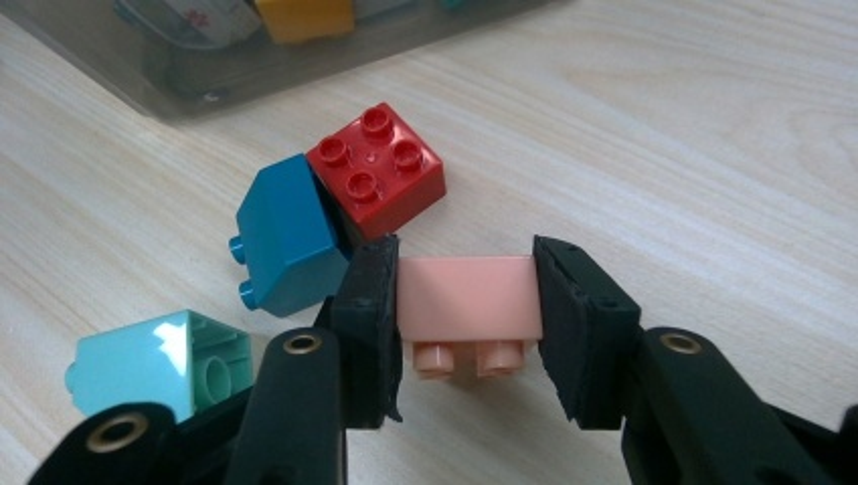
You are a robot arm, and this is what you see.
I'm about to grab the red brick at pixel 379,174. How wide is it? Approximately 3.1 centimetres
The pale turquoise brick at pixel 162,364 from the dark teal brick at pixel 288,235, distance? Approximately 4.2 centimetres
Let me know the depth of the dark teal brick at pixel 288,235. Approximately 11.2 centimetres
How far is the pale turquoise brick at pixel 162,364 from me, looking through this camera? Approximately 10.3 centimetres
